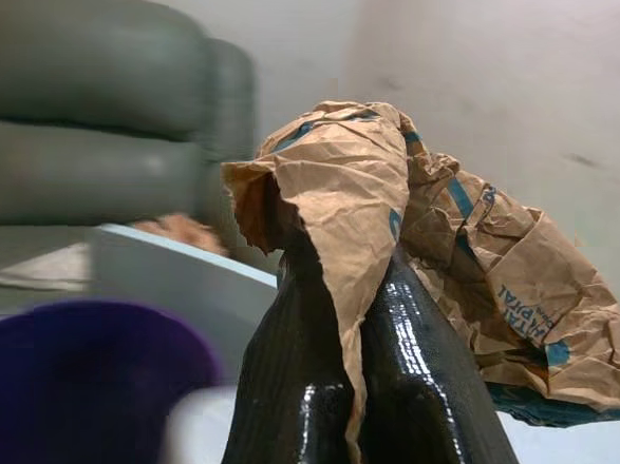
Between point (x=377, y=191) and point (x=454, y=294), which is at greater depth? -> point (x=454, y=294)
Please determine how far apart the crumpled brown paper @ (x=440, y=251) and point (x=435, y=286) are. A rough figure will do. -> roughly 0.01 m
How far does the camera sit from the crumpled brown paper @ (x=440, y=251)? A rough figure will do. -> roughly 0.12 m
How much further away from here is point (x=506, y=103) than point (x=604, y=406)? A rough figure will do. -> roughly 0.82 m
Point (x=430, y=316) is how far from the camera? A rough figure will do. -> roughly 0.07 m
